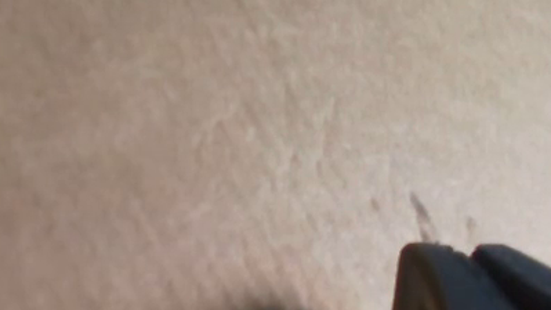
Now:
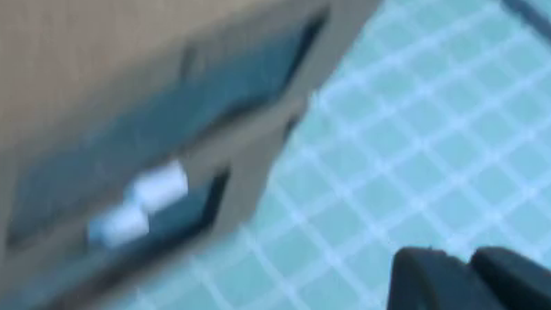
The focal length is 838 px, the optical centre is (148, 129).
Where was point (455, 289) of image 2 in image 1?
on the gripper
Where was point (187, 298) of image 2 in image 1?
out of view
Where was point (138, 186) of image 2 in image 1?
out of view
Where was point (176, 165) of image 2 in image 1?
out of view
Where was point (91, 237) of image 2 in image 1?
out of view
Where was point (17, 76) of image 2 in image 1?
out of view
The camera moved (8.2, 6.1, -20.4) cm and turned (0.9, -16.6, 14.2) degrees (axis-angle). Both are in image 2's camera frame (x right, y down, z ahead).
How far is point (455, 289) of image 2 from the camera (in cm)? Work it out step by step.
Same point in image 1: it moves with the camera, so can't triangulate
Depth by eye ≈ 10.2 cm
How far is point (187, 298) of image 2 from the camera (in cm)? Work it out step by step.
Same point in image 1: out of view, so can't triangulate
Depth by eye ≈ 54.2 cm
